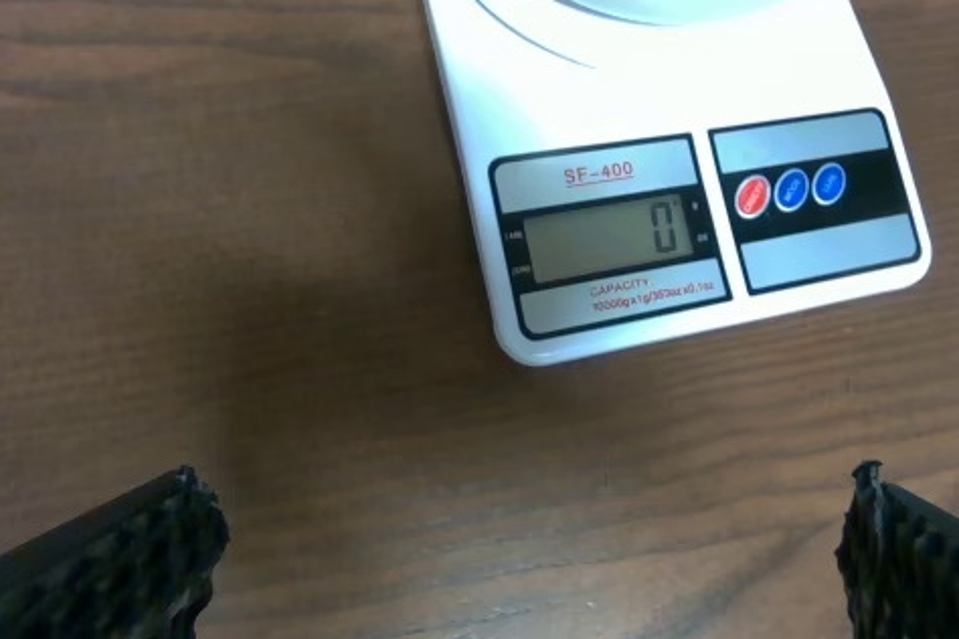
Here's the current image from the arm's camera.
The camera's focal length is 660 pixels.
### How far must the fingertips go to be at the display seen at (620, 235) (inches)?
4.7 in

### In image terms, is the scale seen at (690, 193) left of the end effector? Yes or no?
no

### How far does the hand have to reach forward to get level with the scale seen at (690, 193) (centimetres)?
13.0 cm

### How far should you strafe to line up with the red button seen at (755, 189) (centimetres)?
7.1 cm to the right

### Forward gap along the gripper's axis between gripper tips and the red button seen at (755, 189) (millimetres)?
135 mm

